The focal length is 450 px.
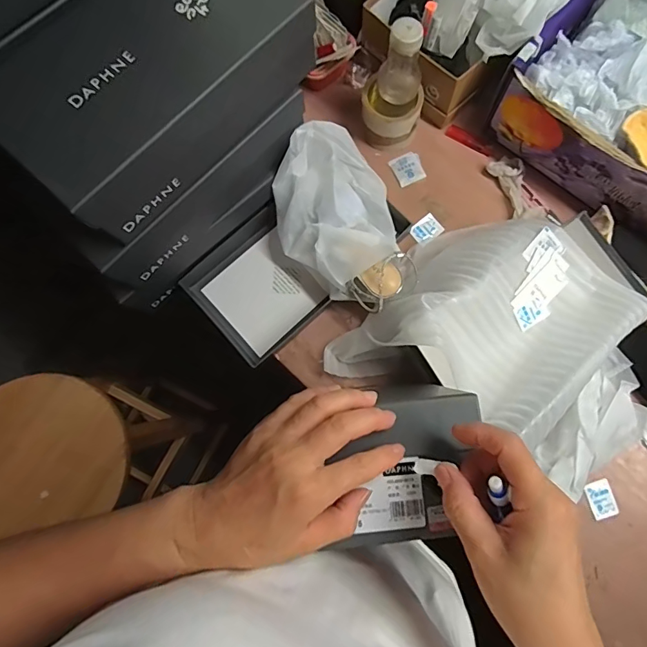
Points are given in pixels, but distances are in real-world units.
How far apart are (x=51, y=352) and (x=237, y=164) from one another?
3.359 ft

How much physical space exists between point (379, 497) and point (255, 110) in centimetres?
39.7

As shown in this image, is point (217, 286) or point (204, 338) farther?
point (204, 338)

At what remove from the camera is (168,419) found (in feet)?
3.09

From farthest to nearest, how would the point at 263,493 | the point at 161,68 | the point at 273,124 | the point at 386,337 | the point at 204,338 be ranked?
the point at 204,338, the point at 386,337, the point at 273,124, the point at 161,68, the point at 263,493

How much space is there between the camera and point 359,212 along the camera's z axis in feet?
1.99

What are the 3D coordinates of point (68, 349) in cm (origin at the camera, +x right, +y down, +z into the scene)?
(-68.6, 6.5, 129.0)

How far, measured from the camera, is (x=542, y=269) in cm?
55.8

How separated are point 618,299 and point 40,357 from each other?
1373 millimetres

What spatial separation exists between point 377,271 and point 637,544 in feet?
1.64

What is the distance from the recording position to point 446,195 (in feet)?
2.21

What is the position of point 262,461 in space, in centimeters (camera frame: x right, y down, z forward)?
(-3.7, 8.7, 30.0)

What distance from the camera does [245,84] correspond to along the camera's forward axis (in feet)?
1.42

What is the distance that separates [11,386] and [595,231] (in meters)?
0.92

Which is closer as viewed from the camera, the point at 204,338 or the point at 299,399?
the point at 299,399

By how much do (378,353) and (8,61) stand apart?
20.06 inches

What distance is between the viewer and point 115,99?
412mm

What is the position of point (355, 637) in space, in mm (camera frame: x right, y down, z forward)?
(21, 186, 284)

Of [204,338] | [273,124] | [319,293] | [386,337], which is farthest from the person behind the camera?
[204,338]

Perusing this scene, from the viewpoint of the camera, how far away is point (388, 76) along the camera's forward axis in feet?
1.95

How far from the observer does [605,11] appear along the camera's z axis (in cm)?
57.7

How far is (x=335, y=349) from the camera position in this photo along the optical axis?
0.63 metres

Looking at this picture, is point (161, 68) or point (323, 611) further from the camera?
point (161, 68)
